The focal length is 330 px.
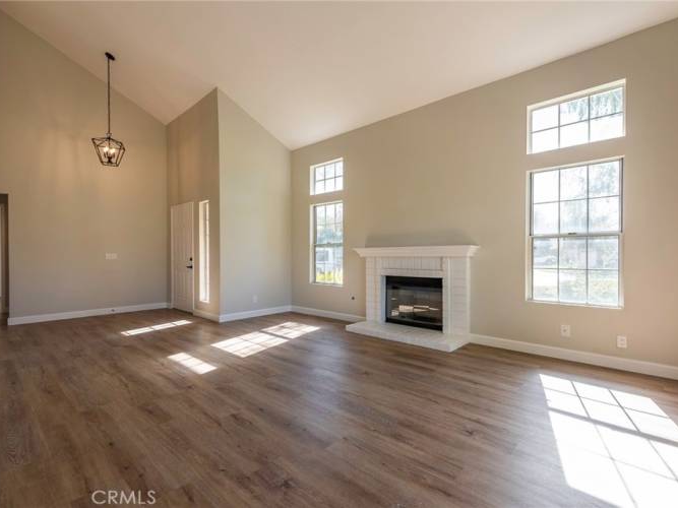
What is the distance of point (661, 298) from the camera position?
304cm

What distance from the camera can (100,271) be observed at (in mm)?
6566

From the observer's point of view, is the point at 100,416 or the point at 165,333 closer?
the point at 100,416

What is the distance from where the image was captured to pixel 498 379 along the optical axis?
9.92 feet

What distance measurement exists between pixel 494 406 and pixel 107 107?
7.97 meters

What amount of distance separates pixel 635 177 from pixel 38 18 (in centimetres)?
848

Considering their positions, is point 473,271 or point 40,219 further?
point 40,219

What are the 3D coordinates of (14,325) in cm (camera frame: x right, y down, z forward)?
(-526, 117, 559)

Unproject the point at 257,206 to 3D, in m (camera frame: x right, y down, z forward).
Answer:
(-1.50, -0.88, 6.25)

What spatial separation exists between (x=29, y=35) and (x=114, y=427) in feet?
22.8

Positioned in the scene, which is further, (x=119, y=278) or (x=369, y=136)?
(x=119, y=278)

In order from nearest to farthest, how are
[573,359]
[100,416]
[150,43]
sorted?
[100,416], [573,359], [150,43]

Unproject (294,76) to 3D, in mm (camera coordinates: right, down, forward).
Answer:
(-640, -2590, 4891)

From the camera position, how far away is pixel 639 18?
3.02 metres

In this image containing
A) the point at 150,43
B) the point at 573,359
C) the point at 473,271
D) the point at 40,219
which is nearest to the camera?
the point at 573,359

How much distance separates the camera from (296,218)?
22.1 feet

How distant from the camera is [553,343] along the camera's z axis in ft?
11.9

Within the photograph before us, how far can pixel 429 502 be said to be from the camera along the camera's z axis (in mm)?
1536

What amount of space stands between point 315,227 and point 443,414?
4.59 m

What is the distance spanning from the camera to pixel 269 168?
644cm

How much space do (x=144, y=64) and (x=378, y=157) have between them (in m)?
4.15

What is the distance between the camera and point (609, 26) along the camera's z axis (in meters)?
3.14

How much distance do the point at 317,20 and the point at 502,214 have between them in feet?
10.4
